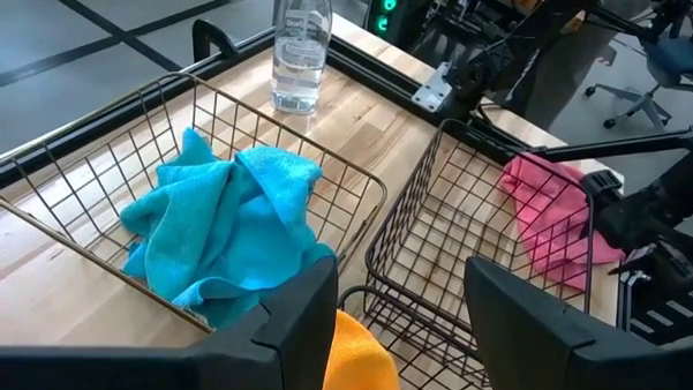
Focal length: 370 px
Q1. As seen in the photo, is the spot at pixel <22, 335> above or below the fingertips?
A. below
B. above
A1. A.

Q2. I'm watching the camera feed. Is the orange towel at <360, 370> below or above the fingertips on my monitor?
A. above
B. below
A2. B.

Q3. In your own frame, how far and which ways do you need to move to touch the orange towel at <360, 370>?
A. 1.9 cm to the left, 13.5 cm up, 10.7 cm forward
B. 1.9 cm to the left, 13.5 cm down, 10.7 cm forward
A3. B.

